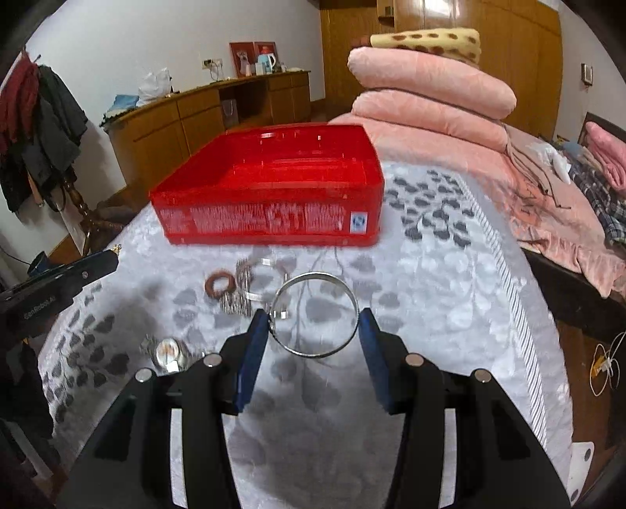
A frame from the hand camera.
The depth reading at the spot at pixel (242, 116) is 1.90 m.
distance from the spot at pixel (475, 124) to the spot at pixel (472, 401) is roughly 0.93 m
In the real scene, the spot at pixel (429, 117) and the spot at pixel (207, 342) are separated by 0.91 m, point to point.
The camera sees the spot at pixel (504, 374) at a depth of 0.12 m.
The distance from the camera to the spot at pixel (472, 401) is 0.05 m.
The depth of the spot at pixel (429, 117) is 0.68 m.
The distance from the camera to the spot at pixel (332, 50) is 2.74 m.
